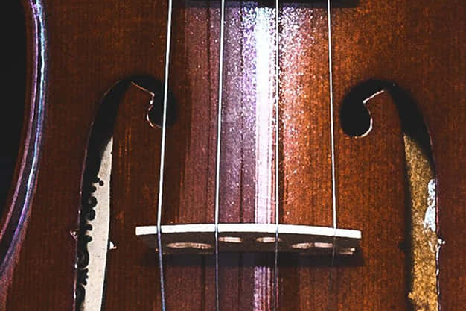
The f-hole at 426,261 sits 12.5 inches from the camera.
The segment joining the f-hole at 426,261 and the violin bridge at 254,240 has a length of 1.3 inches.
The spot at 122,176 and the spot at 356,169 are 1.8 inches apart.
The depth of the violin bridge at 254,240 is 12.2 inches.
